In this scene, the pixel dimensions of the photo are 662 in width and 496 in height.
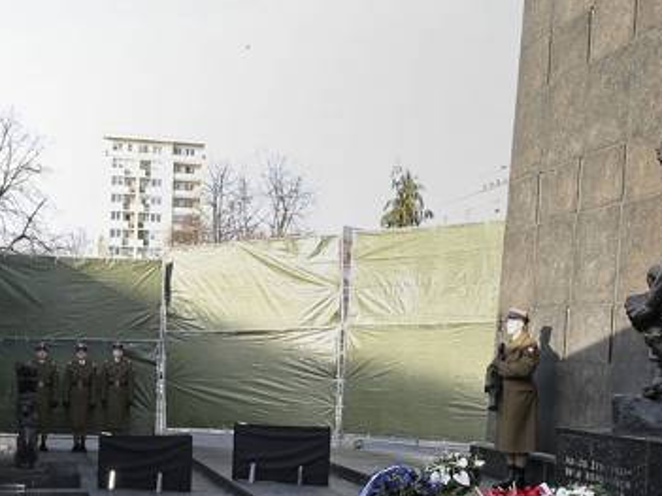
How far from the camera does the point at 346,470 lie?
1217 centimetres

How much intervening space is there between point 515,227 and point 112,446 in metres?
5.68

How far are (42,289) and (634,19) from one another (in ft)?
38.6

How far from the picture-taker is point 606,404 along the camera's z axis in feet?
31.5

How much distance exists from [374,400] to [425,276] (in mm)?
2347

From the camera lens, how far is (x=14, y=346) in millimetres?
17262

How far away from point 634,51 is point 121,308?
10.9 meters

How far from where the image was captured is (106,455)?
1118 cm

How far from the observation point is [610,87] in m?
10.5

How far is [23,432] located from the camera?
12.9 meters

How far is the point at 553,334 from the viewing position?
34.8 ft

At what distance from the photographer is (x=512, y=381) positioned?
380 inches

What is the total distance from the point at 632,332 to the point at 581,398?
99 centimetres

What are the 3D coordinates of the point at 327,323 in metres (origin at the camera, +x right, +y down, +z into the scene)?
(-0.14, 1.46, 17.16)

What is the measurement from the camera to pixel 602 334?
9.86 m

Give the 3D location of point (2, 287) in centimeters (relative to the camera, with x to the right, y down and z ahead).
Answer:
(-655, 78, 1744)

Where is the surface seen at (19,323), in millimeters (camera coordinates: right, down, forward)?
(-6212, 1498, 17400)

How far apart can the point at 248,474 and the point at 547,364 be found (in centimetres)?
389
